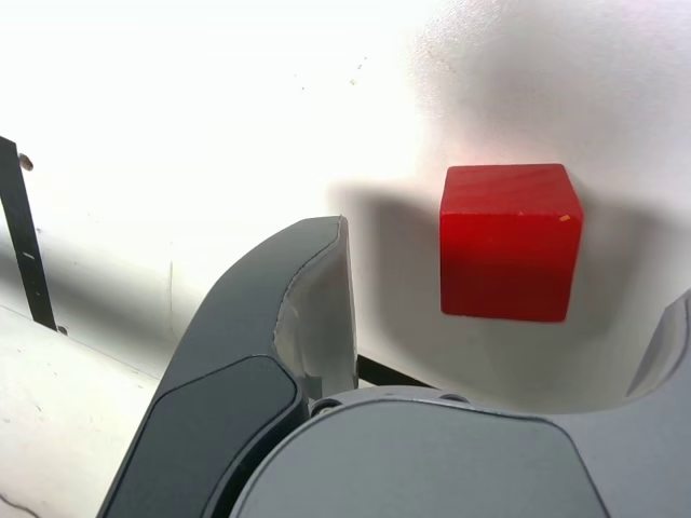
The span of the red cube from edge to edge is 3.9 cm.
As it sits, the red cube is 4.0 cm tall.
